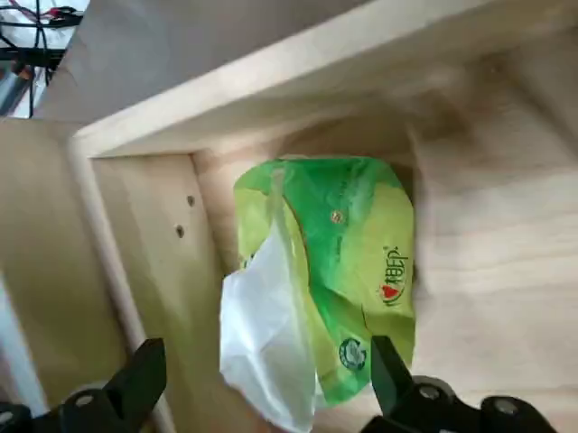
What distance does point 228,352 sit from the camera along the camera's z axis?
15.7 cm

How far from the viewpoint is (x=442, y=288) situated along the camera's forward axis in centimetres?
21.5

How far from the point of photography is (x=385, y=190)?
0.178 metres

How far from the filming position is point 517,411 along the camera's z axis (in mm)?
86

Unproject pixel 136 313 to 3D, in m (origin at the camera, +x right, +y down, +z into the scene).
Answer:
(-0.082, 0.051, 0.186)

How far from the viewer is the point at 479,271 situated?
20.6 centimetres

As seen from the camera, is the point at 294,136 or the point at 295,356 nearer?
the point at 295,356

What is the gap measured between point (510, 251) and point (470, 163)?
0.055m

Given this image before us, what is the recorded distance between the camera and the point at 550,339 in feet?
0.651

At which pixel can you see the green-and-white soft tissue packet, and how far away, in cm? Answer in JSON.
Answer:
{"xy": [325, 270], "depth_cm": 16.8}

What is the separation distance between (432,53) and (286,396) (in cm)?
16.3

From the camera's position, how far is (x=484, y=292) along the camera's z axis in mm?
207

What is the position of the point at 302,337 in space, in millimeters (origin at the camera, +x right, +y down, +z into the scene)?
(5, 54, 156)

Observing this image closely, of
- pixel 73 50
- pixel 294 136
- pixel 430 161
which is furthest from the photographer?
pixel 73 50

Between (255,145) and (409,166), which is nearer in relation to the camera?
(409,166)

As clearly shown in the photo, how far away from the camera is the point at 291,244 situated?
0.162 m

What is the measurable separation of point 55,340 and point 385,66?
19.1cm

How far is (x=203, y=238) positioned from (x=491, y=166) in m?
0.189
